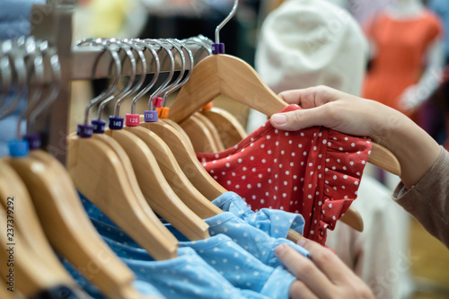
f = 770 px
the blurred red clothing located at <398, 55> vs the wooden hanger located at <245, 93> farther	blurred red clothing
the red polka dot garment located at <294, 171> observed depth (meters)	0.921
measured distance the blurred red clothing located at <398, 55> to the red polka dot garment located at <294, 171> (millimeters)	1588
